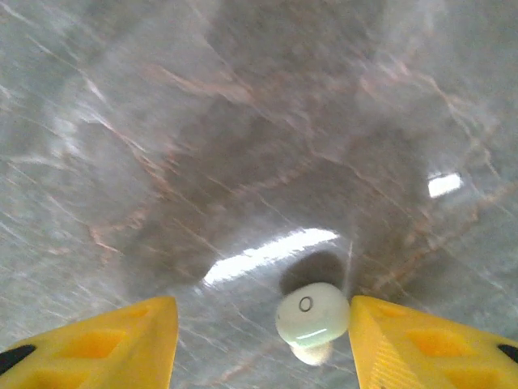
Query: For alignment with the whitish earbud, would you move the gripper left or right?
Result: Should be right.
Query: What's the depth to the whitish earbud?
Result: That's 8.7 cm.
